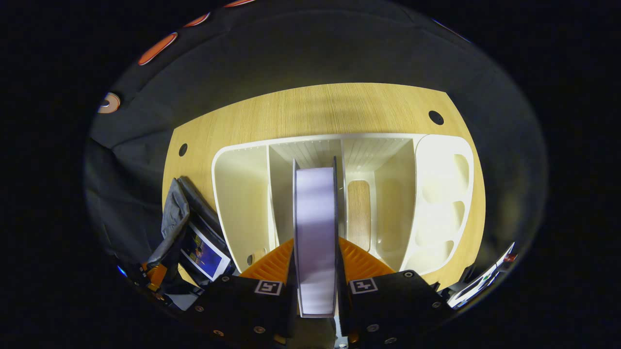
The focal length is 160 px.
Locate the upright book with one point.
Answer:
(315,218)

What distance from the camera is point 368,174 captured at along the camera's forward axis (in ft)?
1.00

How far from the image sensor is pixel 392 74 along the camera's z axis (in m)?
0.28

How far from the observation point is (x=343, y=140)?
6.31 inches

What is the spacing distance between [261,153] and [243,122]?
0.942 ft

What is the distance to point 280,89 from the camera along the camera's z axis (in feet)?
1.25

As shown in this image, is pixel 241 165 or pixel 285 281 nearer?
pixel 285 281

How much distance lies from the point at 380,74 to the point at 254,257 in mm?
621

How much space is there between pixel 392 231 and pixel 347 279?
6.74 inches

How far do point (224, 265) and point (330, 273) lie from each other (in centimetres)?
35.7

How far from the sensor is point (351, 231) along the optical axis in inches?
11.82

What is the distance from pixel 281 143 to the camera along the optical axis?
165 millimetres

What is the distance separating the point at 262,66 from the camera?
0.26 metres

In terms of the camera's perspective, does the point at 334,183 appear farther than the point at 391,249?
No

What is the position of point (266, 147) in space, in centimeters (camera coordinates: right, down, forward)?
(-5.3, -4.3, 17.5)

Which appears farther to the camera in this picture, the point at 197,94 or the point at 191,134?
the point at 191,134

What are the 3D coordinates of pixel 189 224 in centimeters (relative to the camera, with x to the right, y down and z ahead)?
(-35.7, 15.1, 33.4)

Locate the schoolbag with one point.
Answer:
(177, 218)

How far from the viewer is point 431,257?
0.14 m
